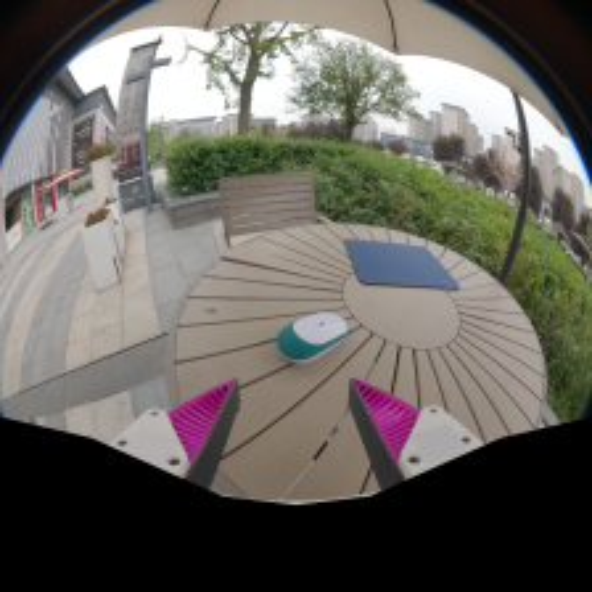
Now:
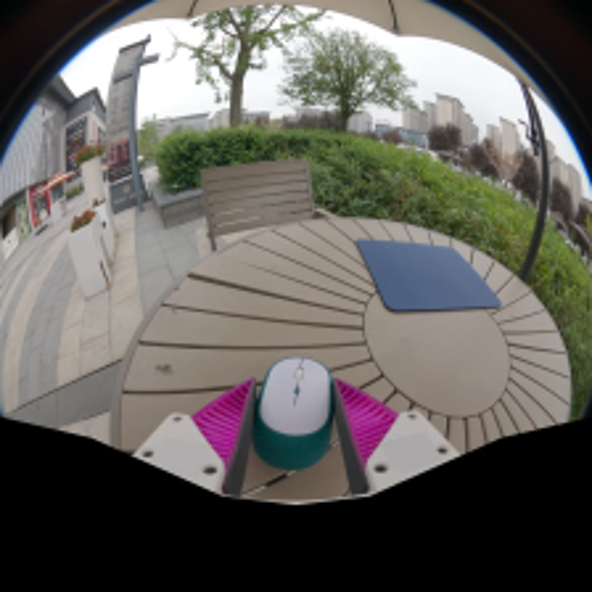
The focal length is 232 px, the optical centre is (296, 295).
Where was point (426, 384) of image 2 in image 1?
[383, 324]
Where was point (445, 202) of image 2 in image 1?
[439, 211]
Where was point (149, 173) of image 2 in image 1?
[156, 175]
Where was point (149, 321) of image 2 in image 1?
[195, 285]
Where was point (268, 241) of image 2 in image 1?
[279, 238]
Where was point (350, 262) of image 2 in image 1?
[338, 254]
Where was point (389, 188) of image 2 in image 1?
[387, 199]
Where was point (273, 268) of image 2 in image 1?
[283, 255]
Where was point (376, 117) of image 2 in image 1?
[382, 126]
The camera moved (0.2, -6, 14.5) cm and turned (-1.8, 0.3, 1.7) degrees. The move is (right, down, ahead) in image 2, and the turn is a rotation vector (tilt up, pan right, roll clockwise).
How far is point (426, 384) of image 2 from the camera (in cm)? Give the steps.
In image 1: (383, 324)
Lens distortion: too large to triangulate
Depth ≈ 19.6 cm
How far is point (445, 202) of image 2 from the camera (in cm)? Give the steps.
In image 1: (439, 211)
Lens distortion: too large to triangulate
Depth ≈ 151.5 cm
